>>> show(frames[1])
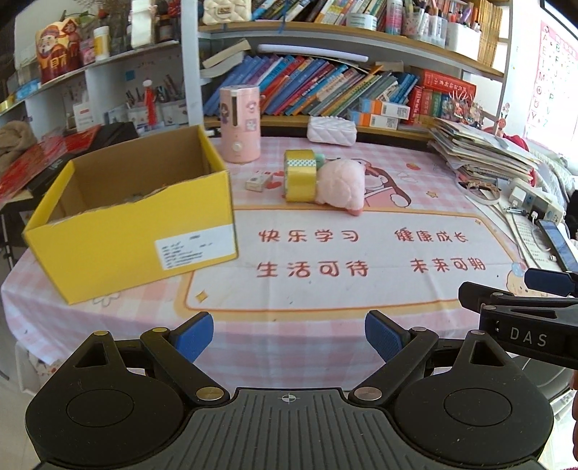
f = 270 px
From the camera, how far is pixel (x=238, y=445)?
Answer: around 4.3 cm
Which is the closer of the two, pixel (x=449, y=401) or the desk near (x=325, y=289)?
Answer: pixel (x=449, y=401)
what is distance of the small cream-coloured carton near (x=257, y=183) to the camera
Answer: around 44.1 cm
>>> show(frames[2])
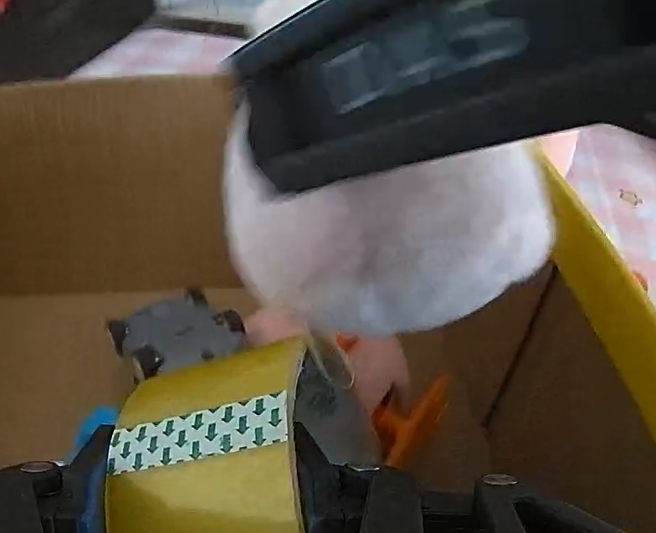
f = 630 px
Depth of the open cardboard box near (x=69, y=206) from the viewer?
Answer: around 26.0 cm
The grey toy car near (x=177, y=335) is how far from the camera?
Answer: around 22.2 cm
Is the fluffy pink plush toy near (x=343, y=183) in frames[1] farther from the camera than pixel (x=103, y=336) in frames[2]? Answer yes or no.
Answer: yes
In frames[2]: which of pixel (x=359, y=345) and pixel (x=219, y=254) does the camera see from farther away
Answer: pixel (x=219, y=254)
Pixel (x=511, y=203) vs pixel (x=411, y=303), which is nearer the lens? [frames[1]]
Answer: pixel (x=411, y=303)
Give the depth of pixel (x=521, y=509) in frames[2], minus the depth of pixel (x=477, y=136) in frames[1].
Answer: -38.8 cm
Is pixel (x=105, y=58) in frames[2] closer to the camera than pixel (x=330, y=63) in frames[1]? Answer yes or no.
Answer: yes
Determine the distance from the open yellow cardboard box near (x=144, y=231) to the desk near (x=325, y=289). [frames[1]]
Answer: around 20.1 cm
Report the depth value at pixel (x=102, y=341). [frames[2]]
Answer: around 27.5 cm
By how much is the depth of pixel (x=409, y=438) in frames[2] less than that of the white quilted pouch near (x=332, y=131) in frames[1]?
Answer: 39.4 cm
